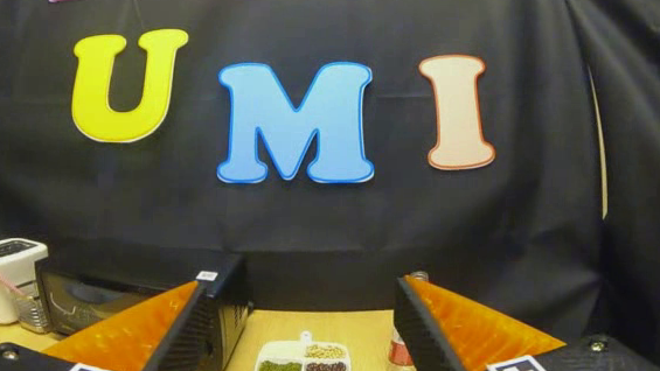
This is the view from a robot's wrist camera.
the point at (71,68) distance to camera = 28.7 inches.
the point at (71,68) to the point at (89,36) dist = 4.1 inches.
Euclidean the point at (207,267)–the point at (8,162) = 27.1 inches.
distance between the point at (12,252) and the point at (262,5) = 32.8 inches.
the point at (262,5) depth value = 29.8 inches.
estimated depth of the point at (89,36) = 28.8 inches.
depth at the point at (207,267) = 23.3 inches.
